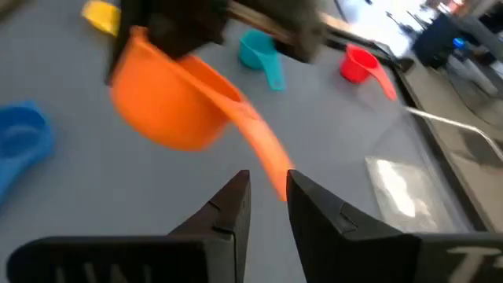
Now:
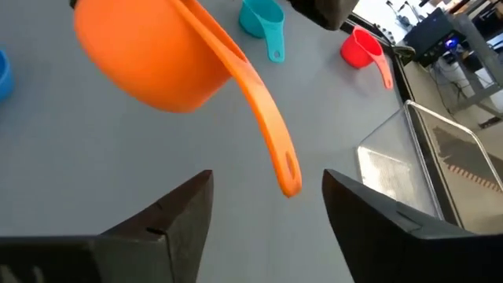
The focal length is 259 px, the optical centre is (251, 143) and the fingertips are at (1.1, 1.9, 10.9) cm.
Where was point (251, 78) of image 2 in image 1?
[248, 116]
